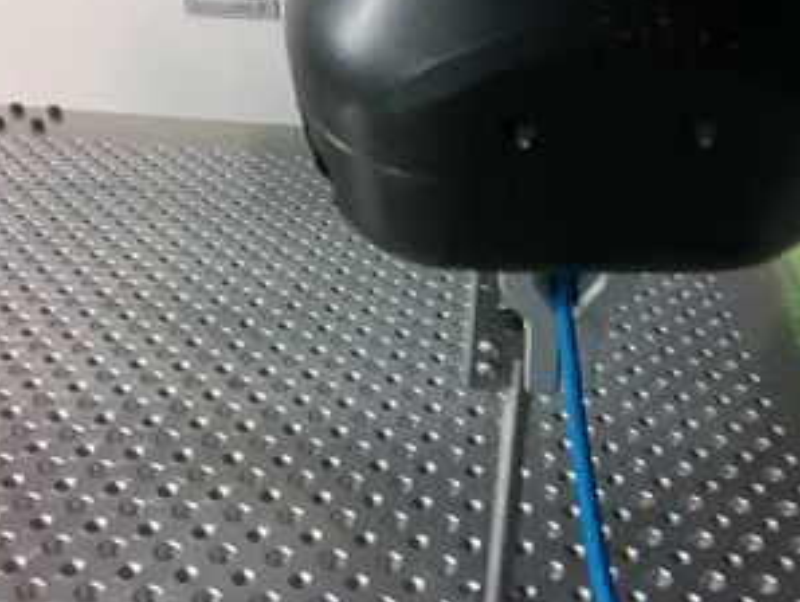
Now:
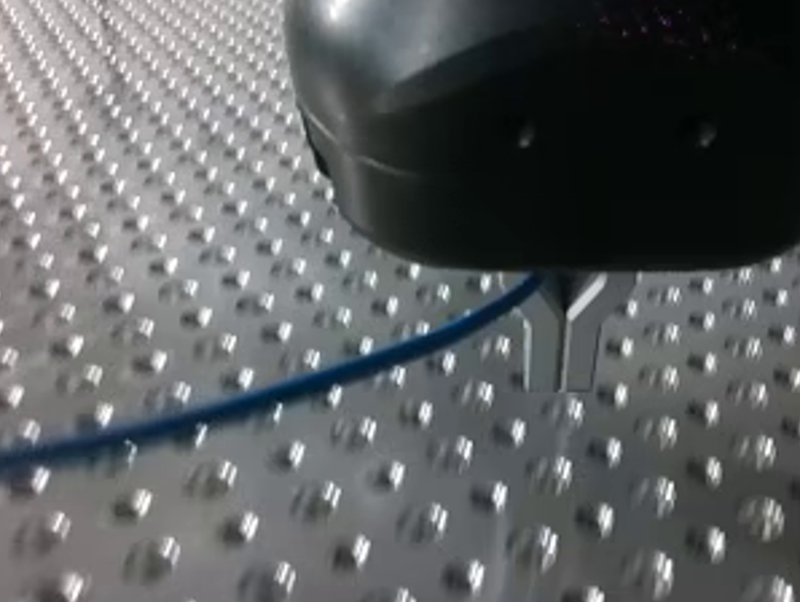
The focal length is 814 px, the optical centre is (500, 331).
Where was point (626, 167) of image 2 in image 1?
on the gripper
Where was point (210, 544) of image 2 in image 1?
out of view
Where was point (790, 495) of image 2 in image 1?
out of view
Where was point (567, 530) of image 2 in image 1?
out of view
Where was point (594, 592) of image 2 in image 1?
out of view
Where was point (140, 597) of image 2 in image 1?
out of view
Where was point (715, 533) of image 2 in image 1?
out of view
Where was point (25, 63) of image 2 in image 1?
out of view
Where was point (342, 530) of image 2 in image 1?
out of view
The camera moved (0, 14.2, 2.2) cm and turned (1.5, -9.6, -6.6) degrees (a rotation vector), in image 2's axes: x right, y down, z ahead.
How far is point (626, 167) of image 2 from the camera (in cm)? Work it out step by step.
Match in image 1: it moves with the camera, so can't triangulate
Depth by eye ≈ 8.1 cm
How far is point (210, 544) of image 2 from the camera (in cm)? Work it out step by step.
Match in image 1: out of view, so can't triangulate
Depth by eye ≈ 13.7 cm
